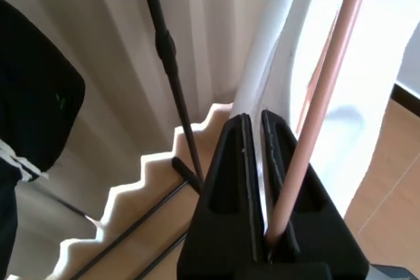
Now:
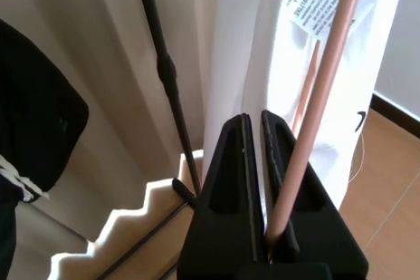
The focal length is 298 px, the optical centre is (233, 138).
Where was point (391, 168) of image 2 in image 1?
[392, 149]
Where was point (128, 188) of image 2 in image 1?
[125, 163]
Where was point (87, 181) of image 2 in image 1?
[86, 159]
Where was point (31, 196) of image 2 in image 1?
[29, 176]
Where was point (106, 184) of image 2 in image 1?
[106, 162]
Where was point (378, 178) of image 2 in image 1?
[379, 158]
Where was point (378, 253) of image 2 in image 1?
[376, 232]
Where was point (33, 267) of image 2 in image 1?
[36, 243]
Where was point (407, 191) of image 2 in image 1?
[407, 172]
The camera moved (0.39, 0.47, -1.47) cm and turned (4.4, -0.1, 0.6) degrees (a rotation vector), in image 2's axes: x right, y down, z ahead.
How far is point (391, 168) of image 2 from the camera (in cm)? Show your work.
In image 1: (392, 149)
Lens distortion: small
With the camera's turn undone = (392, 149) rotated by (-4.4, 0.1, -0.6) degrees = (394, 170)
Shift in x = 394 - 391 = 3 px, too small to triangulate
Estimated depth ~ 136.4 cm
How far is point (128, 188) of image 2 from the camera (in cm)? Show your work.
In image 1: (125, 163)
Lens distortion: small
With the camera's turn undone = (125, 163) rotated by (-4.4, 0.1, -0.6) degrees = (125, 187)
Shift in x = 125 - 128 = -3 px, too small to triangulate
Estimated depth ~ 117.0 cm
